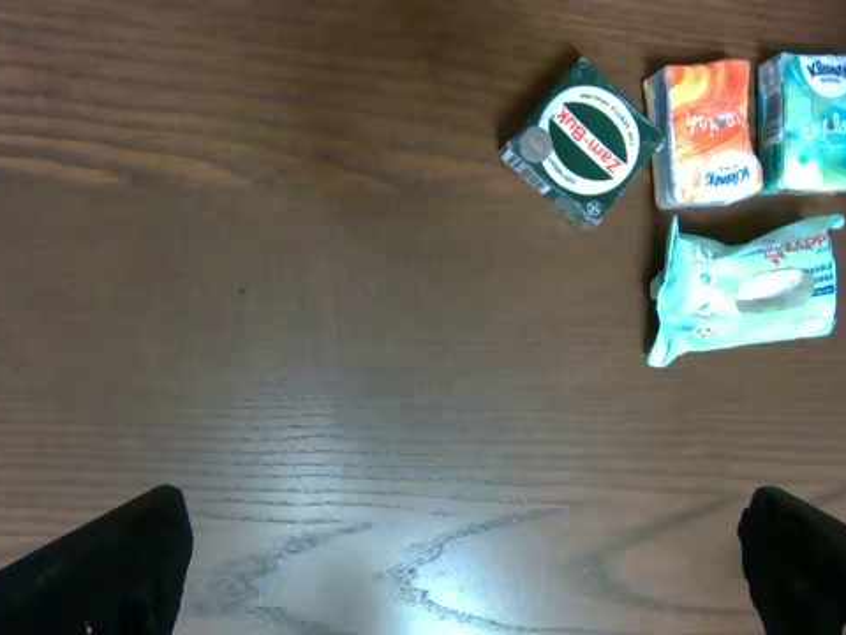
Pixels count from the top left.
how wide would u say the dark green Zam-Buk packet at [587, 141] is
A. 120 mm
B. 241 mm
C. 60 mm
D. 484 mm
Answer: C. 60 mm
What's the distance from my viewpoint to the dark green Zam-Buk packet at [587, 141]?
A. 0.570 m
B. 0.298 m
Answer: B. 0.298 m
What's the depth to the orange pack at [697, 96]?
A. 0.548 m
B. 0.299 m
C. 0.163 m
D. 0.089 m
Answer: B. 0.299 m
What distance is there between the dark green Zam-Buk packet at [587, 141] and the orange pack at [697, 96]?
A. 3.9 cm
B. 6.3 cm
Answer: B. 6.3 cm
